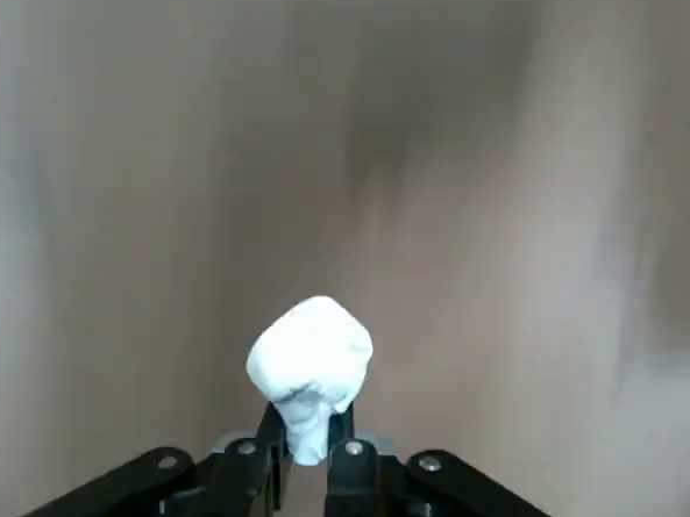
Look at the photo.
Tell me which of point (667, 443) and point (68, 216) is more distant from the lens.
Answer: Point (667, 443), it's more distant.
What's the spatial distance between point (667, 443) and point (230, 59) in centimetres?
Answer: About 47.7 centimeters, straight-line.
What is the depth value of point (230, 59) in centimetres?
Answer: 23.8 centimeters.
what is distance between point (296, 136) and point (77, 277)
Use centimetres.
Answer: Roughly 14.4 centimeters in a straight line.
Work out how far point (300, 21) is from the camera's viewpoint. Use centimetres.
Answer: The depth is 24.2 centimeters.
Taking 37 centimeters as the threshold, is point (296, 136) beyond it from the camera?
Answer: No.
